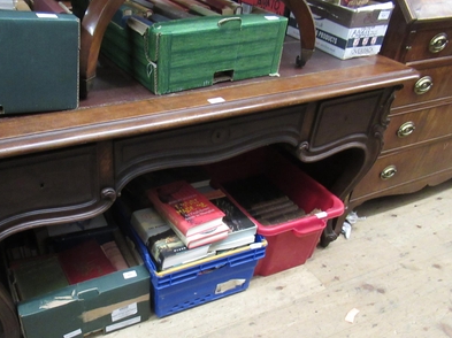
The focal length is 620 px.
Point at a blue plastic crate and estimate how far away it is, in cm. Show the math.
Location: (200, 278)
Endpoints: (151, 289), (263, 256)
Size in pixels = sqrt((263 - 151)^2 + (289 - 256)^2) = 117 px
True size ≈ 35.9 cm
Distance from the camera = focal length * true size / size in pixels = 620 * 35.9 / 117 = 190.2 cm
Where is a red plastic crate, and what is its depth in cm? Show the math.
Location: (300, 192)
Endpoints: (254, 151), (311, 255)
Size in pixels = sqrt((311 - 254)^2 + (255 - 151)^2) = 119 px
True size ≈ 40.1 cm
Distance from the camera = focal length * true size / size in pixels = 620 * 40.1 / 119 = 208.9 cm
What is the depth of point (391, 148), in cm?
213.0
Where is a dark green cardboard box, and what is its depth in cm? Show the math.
Location: (196, 48)
Endpoints: (106, 55), (283, 41)
Size in pixels = sqrt((283 - 106)^2 + (55 - 41)^2) = 178 px
True size ≈ 44.9 cm
Distance from the camera = focal length * true size / size in pixels = 620 * 44.9 / 178 = 156.4 cm
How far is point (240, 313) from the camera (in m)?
1.946
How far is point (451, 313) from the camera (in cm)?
197.2
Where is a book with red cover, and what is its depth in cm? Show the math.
Location: (185, 207)
Endpoints: (150, 189), (219, 224)
Size in pixels = sqrt((219 - 150)^2 + (224 - 189)^2) = 77 px
True size ≈ 23.0 cm
Distance from the camera = focal length * true size / size in pixels = 620 * 23.0 / 77 = 185.2 cm
